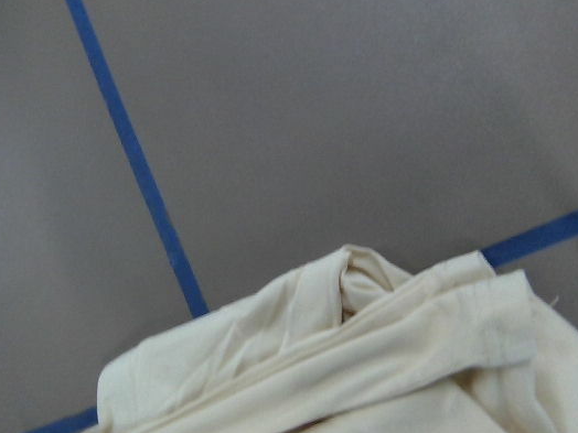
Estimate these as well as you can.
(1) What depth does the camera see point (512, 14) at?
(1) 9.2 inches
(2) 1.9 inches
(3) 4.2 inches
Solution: 1
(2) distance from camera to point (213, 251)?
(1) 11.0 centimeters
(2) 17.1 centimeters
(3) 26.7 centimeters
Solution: 3
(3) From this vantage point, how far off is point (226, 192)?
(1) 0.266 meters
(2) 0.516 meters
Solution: 1
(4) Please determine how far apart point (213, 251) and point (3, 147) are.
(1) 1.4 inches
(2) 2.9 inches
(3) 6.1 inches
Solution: 3
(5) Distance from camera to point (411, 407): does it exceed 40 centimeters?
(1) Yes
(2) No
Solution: 2
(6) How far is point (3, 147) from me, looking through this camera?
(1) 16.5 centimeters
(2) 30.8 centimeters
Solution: 2
